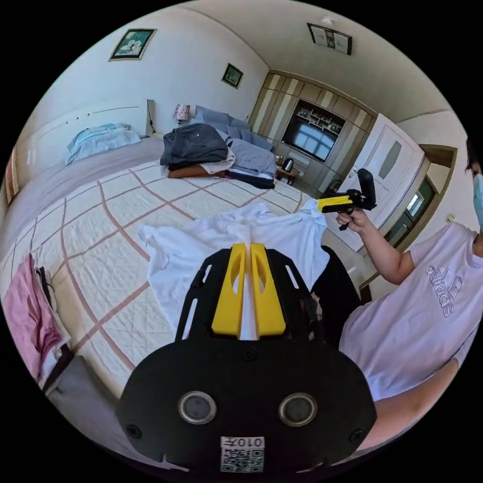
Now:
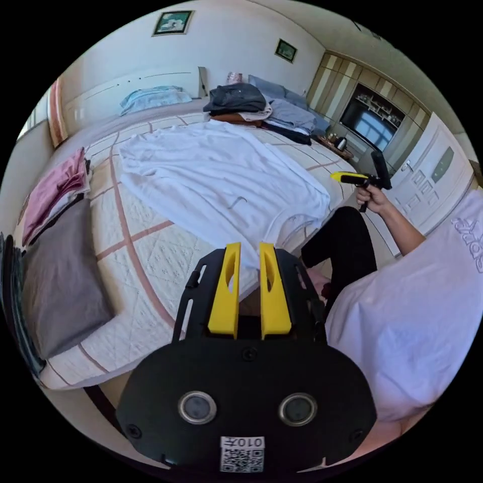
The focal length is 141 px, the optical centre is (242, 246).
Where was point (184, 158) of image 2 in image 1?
[168, 263]
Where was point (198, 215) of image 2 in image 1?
hidden
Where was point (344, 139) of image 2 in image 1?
[290, 159]
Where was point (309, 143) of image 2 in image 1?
[273, 186]
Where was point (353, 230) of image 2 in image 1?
[334, 273]
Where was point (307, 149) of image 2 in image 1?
[275, 196]
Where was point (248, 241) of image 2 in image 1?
hidden
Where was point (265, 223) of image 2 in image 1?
hidden
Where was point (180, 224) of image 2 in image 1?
hidden
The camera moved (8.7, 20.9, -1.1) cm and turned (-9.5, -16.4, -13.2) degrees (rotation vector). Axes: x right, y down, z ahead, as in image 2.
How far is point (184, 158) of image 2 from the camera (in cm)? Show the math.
In image 1: (168, 263)
Lens distortion: too large to triangulate
Depth by eye ~ 33.8 cm
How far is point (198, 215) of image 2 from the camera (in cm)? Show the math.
In image 1: hidden, so can't triangulate
Depth by eye ~ 25.2 cm
